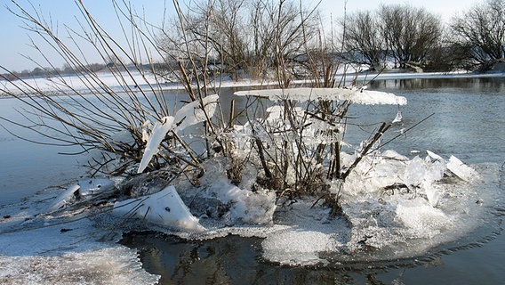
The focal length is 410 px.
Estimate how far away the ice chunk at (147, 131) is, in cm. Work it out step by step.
Endpoints: (149, 119), (143, 141)
Physical span ~ 20.9 cm
Span in pixels = sqrt((149 - 143)**2 + (141 - 119)**2) = 23 px
Depth = focal length * physical span / span in pixels = 410 * 20.9 / 23 = 372.6 cm
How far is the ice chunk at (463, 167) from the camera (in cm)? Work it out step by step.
Endpoints: (448, 158), (478, 178)
Physical span ~ 39.0 cm
Span in pixels = sqrt((478 - 448)**2 + (178 - 158)**2) = 36 px
Depth = focal length * physical span / span in pixels = 410 * 39.0 / 36 = 444.2 cm
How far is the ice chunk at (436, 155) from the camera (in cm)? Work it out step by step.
Endpoints: (426, 150), (443, 160)
Physical span ~ 23.1 cm
Span in pixels = sqrt((443 - 426)**2 + (160 - 150)**2) = 20 px
Depth = focal length * physical span / span in pixels = 410 * 23.1 / 20 = 473.6 cm
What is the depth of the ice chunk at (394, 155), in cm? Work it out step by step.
Endpoints: (380, 154), (409, 158)
Physical span ~ 34.3 cm
Span in pixels = sqrt((409 - 380)**2 + (158 - 154)**2) = 29 px
Depth = focal length * physical span / span in pixels = 410 * 34.3 / 29 = 484.9 cm
